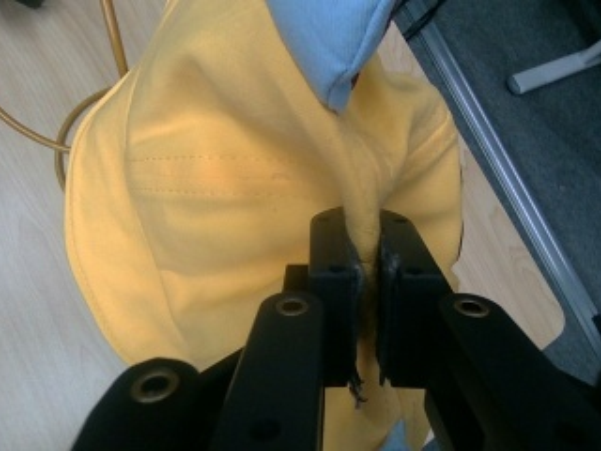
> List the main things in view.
Black gripper, yellow and blue fabric item, cable, table, dark floor
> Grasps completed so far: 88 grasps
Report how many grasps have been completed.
88 grasps
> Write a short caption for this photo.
Robot gripper pinching yellow fabric
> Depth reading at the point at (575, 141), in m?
1.348
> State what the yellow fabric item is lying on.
A light wooden table
